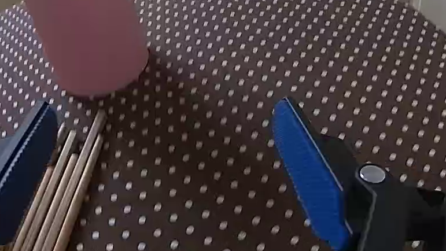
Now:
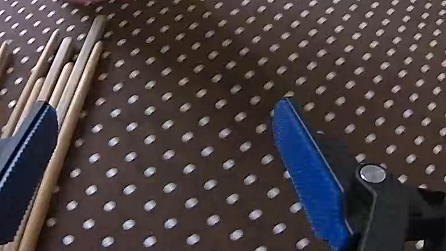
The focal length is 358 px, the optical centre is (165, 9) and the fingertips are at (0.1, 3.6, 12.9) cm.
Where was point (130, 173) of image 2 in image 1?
[125, 248]
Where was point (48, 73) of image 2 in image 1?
[57, 162]
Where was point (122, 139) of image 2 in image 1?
[119, 220]
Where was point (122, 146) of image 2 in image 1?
[119, 225]
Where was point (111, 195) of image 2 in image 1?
out of view
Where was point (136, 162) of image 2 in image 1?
[130, 239]
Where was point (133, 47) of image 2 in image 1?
[130, 139]
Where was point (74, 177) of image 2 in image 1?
out of view
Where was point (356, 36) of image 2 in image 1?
[339, 106]
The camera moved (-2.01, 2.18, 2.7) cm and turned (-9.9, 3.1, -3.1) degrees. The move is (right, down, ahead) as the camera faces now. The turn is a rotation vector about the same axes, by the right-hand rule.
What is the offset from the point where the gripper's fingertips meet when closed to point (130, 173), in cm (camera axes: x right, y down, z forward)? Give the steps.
Same point in image 1: (125, 248)
Lens distortion: too large to triangulate
Depth: about 14.6 cm
Right of the camera: about -1.6 cm
Down from the camera: about 7.3 cm
Offset = (right, down, depth) - fingertips = (-1.6, 7.3, 14.6) - (0.1, 3.6, 12.9) = (-1.7, 3.7, 1.7) cm
Is that point where the fingertips would close? no
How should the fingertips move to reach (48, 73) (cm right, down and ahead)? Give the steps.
Same point in image 1: (57, 162)
Lens distortion: too large to triangulate
Depth: about 19.2 cm
Right of the camera: about -6.6 cm
Down from the camera: about 3.6 cm
Offset = (right, down, depth) - fingertips = (-6.6, 3.6, 19.2) - (0.1, 3.6, 12.9) = (-6.7, 0.0, 6.3) cm
Is that point where the fingertips would close? no
